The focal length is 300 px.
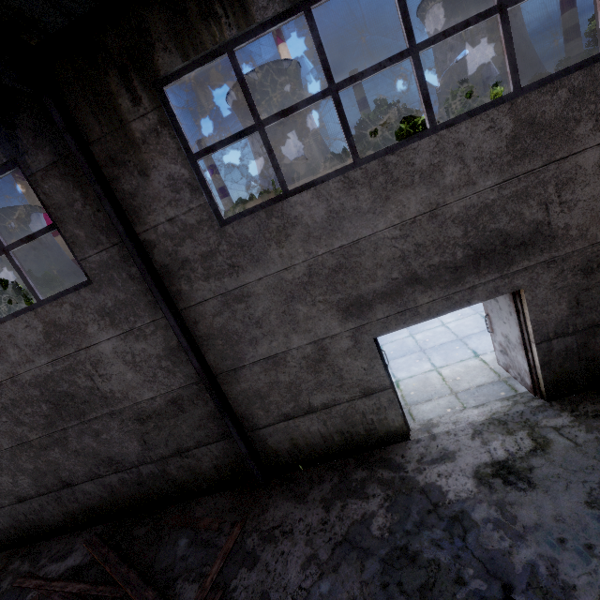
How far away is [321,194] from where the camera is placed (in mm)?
4395

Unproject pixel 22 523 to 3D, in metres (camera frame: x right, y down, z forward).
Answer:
(-6.38, 5.14, 6.89)

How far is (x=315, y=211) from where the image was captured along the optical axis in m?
4.47

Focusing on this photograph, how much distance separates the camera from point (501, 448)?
188 inches

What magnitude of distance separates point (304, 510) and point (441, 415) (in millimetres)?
3132

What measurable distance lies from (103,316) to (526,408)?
764 cm

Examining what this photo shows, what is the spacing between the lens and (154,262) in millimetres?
4844

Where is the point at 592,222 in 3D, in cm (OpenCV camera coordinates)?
(420, -111, 430)

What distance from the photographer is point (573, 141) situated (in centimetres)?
401

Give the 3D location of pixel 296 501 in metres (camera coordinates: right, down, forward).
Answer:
(-0.06, 3.59, 5.35)

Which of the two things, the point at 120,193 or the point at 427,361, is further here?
the point at 427,361

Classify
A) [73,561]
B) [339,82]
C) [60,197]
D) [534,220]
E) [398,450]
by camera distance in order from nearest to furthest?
1. [339,82]
2. [534,220]
3. [60,197]
4. [398,450]
5. [73,561]

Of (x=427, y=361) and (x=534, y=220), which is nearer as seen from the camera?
(x=534, y=220)

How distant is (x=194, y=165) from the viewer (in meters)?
4.43

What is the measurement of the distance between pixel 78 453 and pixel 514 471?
26.0 ft

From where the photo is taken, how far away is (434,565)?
147 inches

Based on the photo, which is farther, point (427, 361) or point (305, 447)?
point (427, 361)

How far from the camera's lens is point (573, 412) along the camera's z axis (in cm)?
485

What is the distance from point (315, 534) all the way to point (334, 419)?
174cm

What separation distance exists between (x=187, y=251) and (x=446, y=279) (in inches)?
161

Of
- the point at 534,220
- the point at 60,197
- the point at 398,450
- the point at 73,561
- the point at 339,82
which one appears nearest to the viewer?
the point at 339,82

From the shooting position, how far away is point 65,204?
15.3 feet

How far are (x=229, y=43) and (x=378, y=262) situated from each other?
3.60 meters
